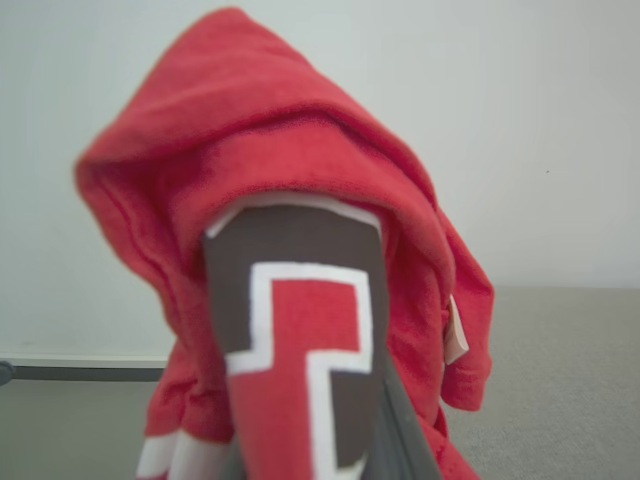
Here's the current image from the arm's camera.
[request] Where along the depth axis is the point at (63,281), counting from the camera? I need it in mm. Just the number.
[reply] 662
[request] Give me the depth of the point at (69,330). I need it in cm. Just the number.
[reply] 69.7
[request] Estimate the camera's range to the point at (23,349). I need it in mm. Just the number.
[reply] 704
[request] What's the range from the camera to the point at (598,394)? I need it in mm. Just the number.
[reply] 292
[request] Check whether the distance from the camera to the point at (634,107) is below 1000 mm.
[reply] Yes.
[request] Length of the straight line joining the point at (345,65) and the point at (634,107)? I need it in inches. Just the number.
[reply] 23.6
